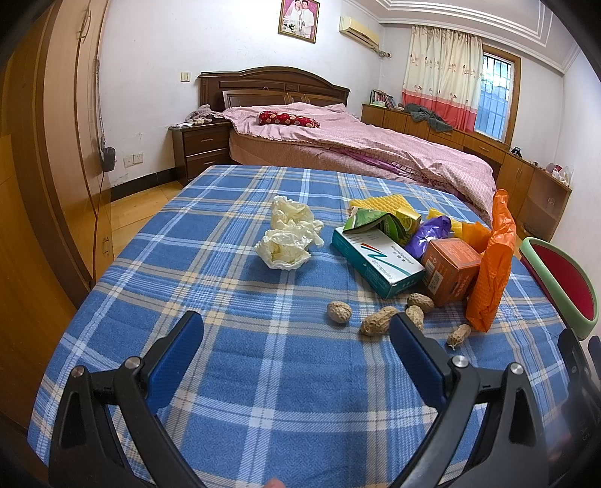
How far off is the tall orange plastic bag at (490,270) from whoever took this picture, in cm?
13.3 cm
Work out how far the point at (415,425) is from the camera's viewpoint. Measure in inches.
3.7 in
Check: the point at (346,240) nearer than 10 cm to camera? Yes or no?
no
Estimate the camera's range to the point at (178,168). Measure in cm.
169.1 cm
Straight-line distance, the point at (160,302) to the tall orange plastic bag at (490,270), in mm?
263 mm
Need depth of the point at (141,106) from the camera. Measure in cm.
126.4 cm
